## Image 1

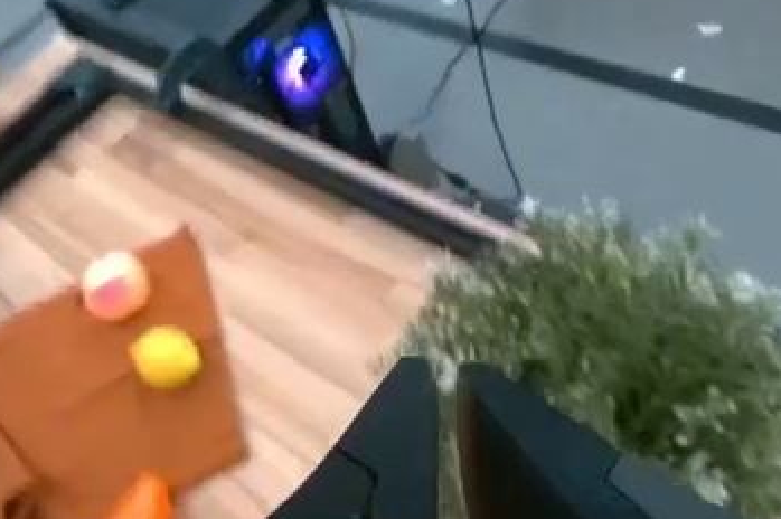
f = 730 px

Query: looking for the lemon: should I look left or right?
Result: left
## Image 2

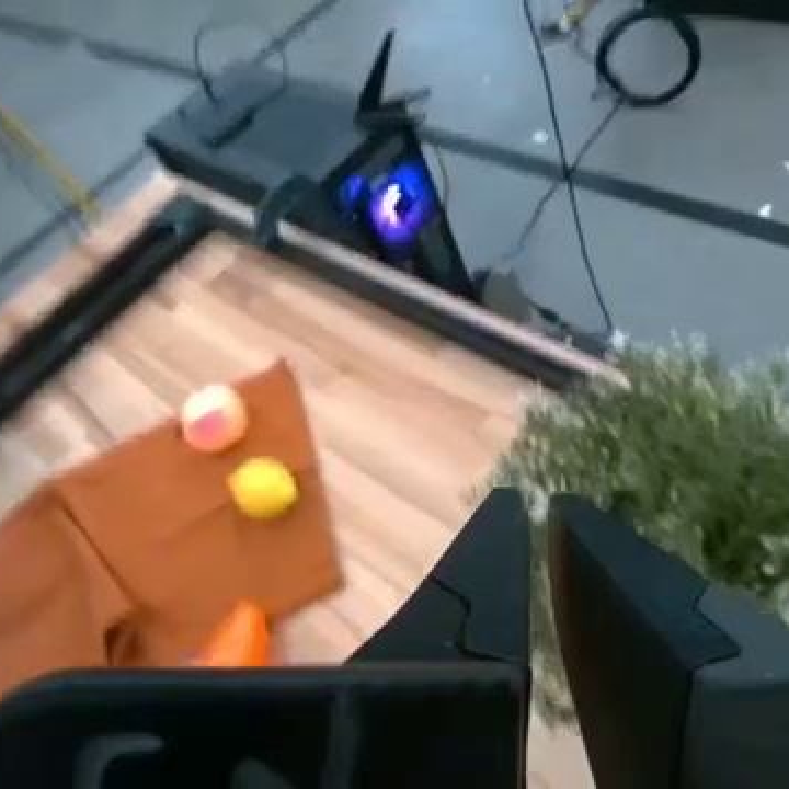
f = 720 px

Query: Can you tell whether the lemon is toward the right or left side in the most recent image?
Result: left
